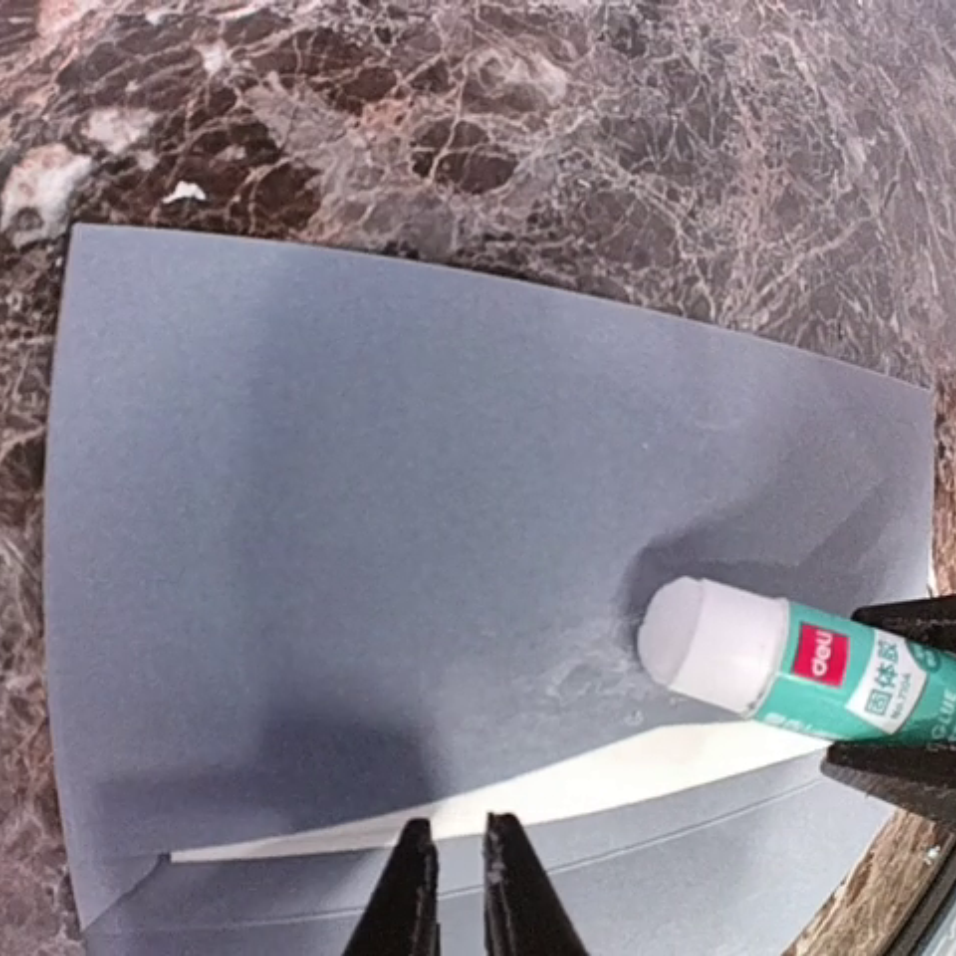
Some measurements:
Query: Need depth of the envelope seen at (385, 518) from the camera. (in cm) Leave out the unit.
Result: 10.5
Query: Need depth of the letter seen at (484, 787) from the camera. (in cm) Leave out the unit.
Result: 11.1
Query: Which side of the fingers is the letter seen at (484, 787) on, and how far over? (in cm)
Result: 0.4 to the right
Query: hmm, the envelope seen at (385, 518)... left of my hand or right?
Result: left
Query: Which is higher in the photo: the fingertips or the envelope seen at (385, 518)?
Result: the envelope seen at (385, 518)
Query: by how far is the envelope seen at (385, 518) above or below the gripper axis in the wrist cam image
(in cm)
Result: 3.9 up
